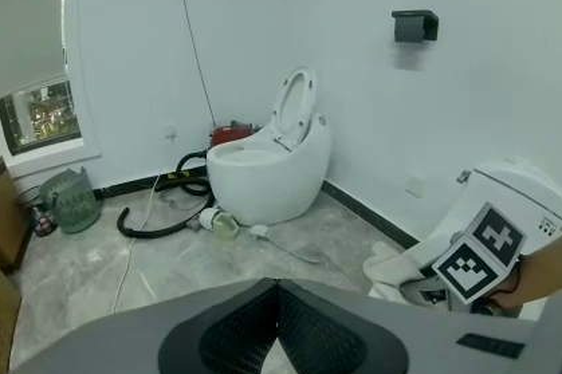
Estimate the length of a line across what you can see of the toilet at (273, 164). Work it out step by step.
Physical span: about 69.8 cm
Opposite edges: (226, 210), (324, 117)
Span in the image = sqrt((324 - 226)^2 + (210 - 117)^2) = 135 px
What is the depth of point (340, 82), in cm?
114.4
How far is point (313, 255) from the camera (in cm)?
95.2
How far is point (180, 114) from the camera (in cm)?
139.5
